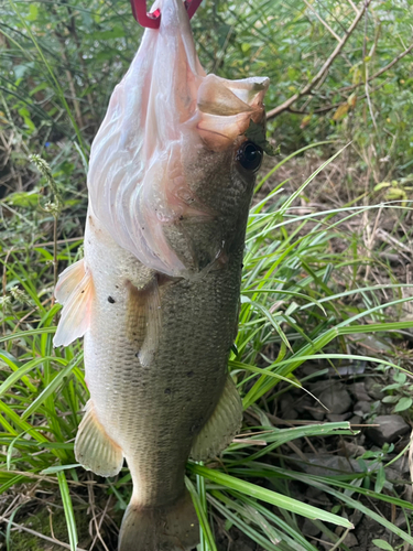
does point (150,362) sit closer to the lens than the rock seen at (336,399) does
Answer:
yes
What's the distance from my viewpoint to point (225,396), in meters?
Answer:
0.502 m
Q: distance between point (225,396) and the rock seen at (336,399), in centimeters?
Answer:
26.3 cm
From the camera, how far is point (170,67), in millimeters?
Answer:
384 mm
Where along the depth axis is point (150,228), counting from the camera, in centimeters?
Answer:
41.1 cm
